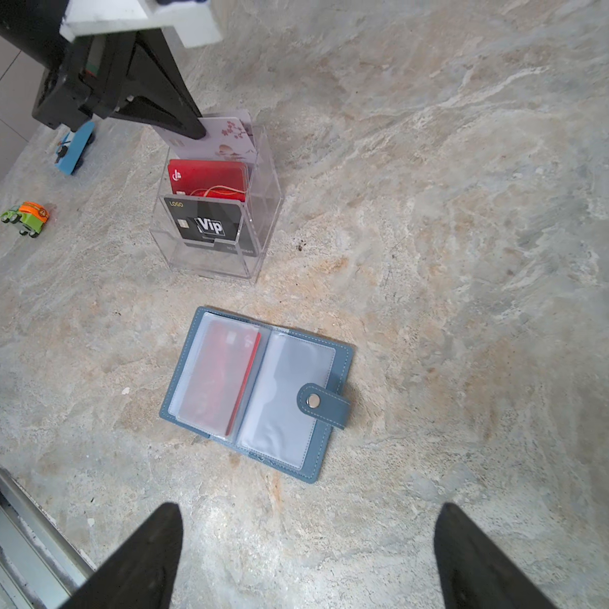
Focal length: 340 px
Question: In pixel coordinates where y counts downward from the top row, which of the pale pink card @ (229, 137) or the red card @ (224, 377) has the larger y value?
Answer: the red card

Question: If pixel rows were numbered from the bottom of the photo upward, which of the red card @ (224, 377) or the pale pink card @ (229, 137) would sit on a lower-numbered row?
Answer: the red card

